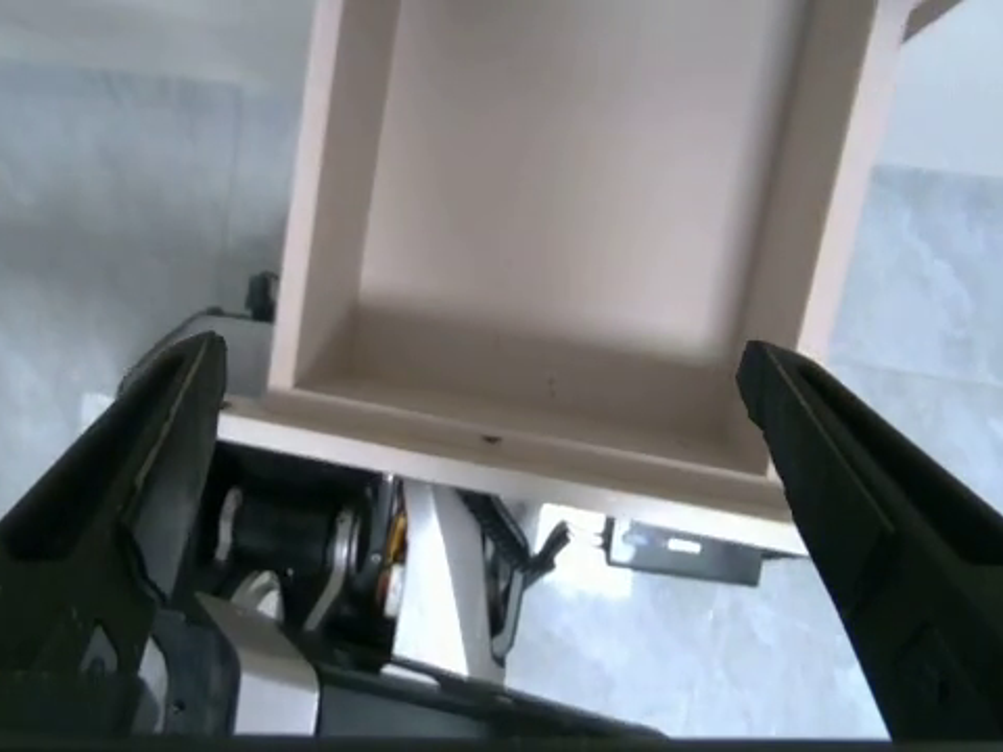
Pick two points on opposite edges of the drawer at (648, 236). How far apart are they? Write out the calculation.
Real size ≈ 35.8 cm
Opposite edges: (297, 165), (844, 276)
Apparent size = √((844 - 297)² + (276 - 165)²) = 558 px
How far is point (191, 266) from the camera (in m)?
1.02
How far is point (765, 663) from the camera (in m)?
0.95
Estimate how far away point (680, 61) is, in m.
0.54
